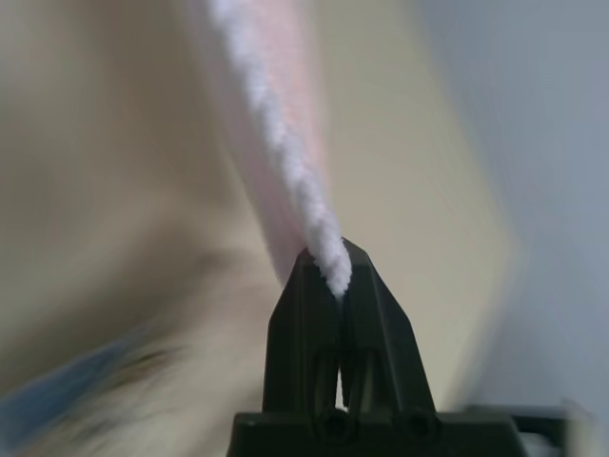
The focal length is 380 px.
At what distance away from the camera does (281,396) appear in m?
0.07

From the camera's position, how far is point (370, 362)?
0.264ft
